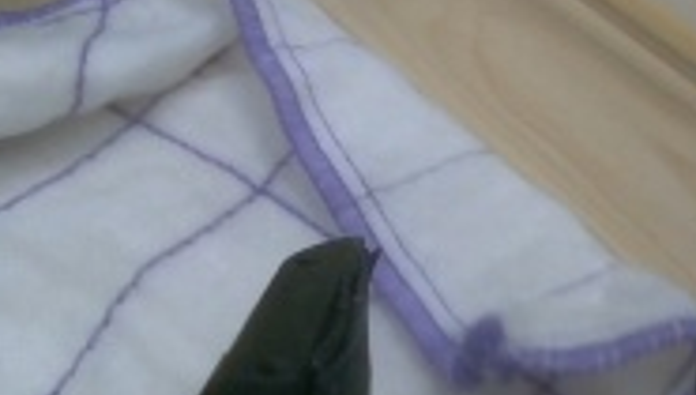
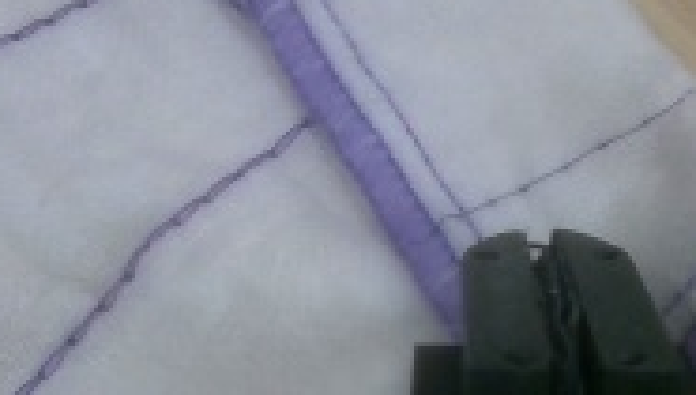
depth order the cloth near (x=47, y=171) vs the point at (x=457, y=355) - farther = the cloth near (x=47, y=171)
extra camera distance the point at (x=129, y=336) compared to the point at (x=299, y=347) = 2.2 centimeters
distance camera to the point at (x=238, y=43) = 14.1 centimeters
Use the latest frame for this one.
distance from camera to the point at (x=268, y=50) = 13.3 centimeters
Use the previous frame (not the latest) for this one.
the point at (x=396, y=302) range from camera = 18.7 centimeters
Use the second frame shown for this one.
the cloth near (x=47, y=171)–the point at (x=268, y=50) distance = 4.1 centimeters
